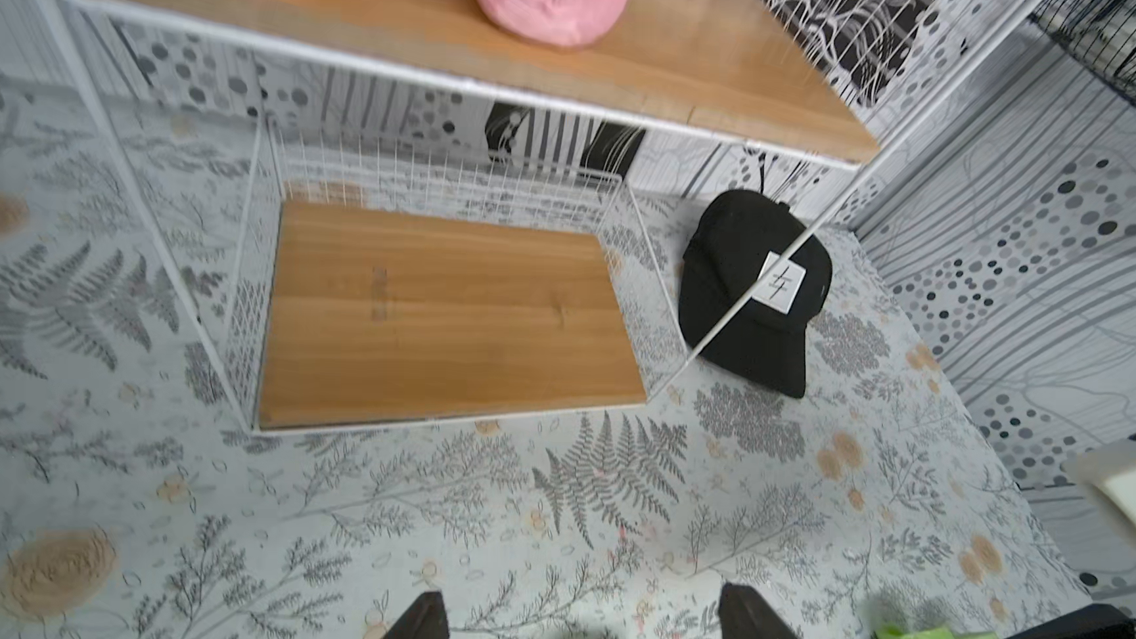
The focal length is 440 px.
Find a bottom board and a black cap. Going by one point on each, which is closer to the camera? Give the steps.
Bottom board: pixel (434, 318), depth ≈ 36.7 cm
Black cap: pixel (749, 225), depth ≈ 48.2 cm
Compare the depths: 36.7 < 48.2
Answer: bottom board
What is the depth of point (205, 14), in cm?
11.0
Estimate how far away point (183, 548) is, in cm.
24.8
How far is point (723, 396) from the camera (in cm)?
45.4
